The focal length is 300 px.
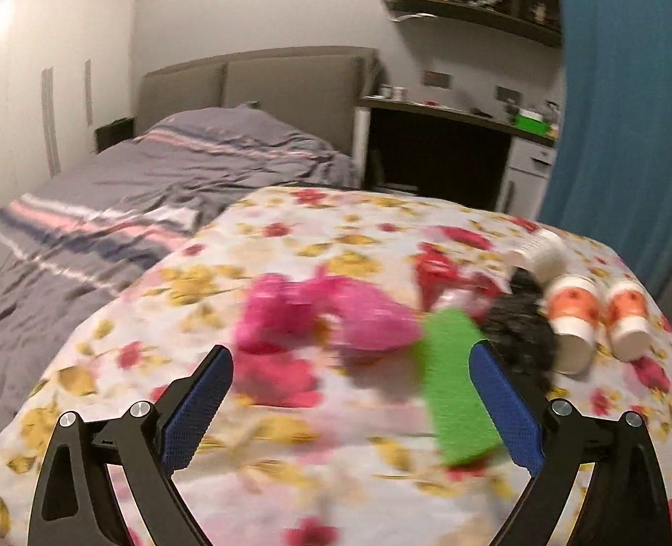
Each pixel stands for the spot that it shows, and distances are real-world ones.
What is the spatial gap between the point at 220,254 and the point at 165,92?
2.035 meters

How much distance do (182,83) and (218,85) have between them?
0.315 meters

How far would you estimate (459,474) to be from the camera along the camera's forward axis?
0.501ft

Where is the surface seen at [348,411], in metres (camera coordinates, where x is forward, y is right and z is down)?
(0.197, 0.008, 0.099)

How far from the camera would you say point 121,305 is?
0.868 feet

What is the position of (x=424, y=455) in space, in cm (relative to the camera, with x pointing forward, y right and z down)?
(16.8, 5.8, 12.3)

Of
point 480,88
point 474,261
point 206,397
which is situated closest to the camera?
point 206,397

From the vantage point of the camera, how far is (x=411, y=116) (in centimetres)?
136.1

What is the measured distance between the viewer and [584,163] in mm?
756

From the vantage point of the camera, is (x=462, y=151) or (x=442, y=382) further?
(x=462, y=151)

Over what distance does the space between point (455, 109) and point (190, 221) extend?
1599 mm

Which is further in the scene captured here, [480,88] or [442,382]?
[480,88]

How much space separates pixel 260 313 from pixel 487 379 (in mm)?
178

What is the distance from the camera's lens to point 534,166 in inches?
41.96

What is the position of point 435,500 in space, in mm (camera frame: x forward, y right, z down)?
(139, 60, 143)

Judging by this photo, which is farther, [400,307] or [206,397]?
[400,307]

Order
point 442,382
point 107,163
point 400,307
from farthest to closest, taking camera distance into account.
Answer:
point 107,163
point 400,307
point 442,382

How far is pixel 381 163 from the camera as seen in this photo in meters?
1.537

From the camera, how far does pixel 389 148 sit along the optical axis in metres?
1.510

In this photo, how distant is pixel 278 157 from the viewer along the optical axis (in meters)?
1.202

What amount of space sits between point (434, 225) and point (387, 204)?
101 mm

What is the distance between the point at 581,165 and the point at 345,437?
3.928 feet

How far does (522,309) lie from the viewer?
0.220m
